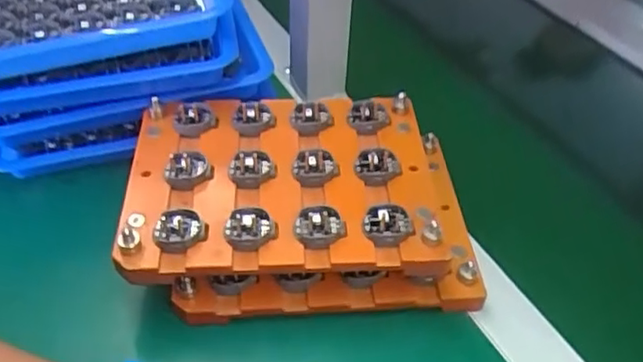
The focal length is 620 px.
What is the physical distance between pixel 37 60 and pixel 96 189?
0.336 ft

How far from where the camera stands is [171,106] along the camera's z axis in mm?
428

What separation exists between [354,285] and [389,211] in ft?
0.171

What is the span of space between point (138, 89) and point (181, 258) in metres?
0.138

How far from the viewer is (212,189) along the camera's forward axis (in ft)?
1.250

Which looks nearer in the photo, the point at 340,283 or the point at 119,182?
the point at 340,283

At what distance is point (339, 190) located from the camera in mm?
392

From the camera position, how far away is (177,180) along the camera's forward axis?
38.1 cm

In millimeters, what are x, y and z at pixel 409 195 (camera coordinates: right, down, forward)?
(56, 9, 398)

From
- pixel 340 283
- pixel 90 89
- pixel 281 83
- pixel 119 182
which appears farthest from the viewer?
pixel 281 83

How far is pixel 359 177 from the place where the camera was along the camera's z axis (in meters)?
0.391

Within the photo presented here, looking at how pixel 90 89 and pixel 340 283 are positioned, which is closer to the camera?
pixel 340 283

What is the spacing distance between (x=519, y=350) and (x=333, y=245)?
5.22 inches

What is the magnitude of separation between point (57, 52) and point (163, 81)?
7.1 cm

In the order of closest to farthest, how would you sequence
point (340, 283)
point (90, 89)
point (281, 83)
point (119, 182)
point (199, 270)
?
point (199, 270) < point (340, 283) < point (90, 89) < point (119, 182) < point (281, 83)

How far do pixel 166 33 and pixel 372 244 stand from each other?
20.1 cm

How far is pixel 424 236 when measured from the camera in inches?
13.68

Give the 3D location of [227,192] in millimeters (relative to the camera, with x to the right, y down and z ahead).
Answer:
(-58, 7, 380)

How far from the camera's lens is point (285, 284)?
1.223ft

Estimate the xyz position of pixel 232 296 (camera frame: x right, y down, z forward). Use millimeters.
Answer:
(-53, 69, 374)

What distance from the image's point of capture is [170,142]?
413mm

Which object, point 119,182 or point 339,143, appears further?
point 119,182

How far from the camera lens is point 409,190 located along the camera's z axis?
15.65 inches
